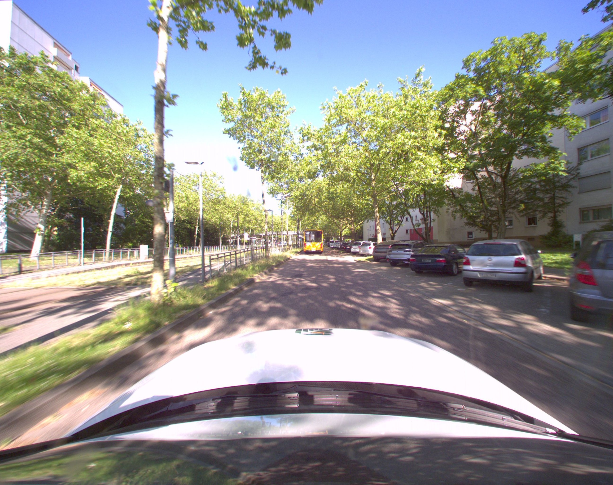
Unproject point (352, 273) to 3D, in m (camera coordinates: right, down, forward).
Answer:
(2.05, 1.54, 11.15)

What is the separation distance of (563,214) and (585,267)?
27887 mm

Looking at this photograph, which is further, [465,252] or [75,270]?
[75,270]

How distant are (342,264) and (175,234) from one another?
54.4 metres

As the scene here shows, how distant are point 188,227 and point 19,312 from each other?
58.2 metres

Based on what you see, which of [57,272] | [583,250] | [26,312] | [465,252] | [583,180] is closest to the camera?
[583,250]

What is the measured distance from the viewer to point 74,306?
5.46m

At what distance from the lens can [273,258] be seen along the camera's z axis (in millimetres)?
16092

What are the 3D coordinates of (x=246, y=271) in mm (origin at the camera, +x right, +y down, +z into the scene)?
(-2707, 1280, 9694)

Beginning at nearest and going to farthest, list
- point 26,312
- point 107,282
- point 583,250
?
1. point 583,250
2. point 26,312
3. point 107,282

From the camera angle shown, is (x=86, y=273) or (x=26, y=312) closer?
(x=26, y=312)

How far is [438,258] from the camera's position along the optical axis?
30.4ft

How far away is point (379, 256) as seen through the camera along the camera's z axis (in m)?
16.2

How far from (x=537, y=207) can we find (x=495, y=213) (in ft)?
10.6

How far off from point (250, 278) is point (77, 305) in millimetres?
4636

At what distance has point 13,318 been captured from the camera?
473 cm

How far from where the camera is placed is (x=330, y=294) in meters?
6.78

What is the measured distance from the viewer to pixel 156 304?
4.63 m

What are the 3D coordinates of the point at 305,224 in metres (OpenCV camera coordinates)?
(-1.44, -4.62, 65.97)

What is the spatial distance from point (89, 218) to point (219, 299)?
50.6m

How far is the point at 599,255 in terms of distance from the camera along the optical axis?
378 cm

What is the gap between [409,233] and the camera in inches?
2045

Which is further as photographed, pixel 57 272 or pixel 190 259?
pixel 190 259
